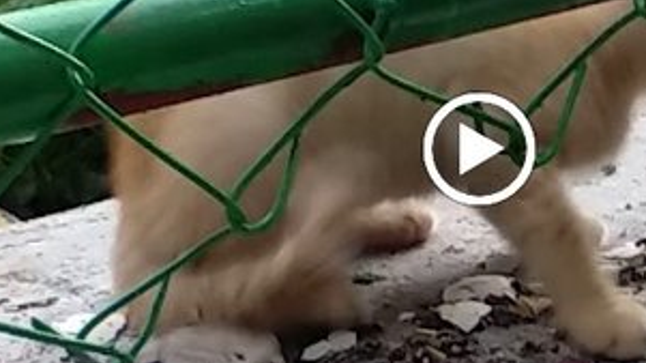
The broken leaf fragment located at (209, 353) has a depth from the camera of 98.0 centimetres.
